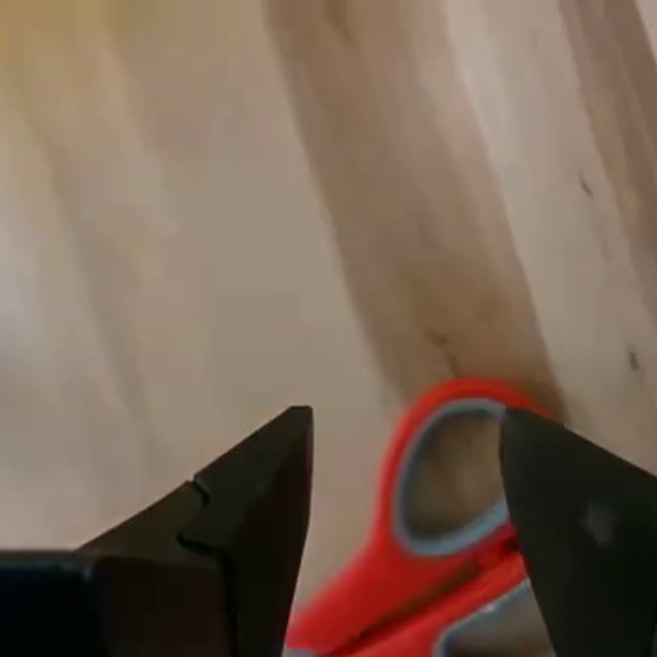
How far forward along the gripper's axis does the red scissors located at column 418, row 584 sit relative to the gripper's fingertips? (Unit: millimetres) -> 24 millimetres more.
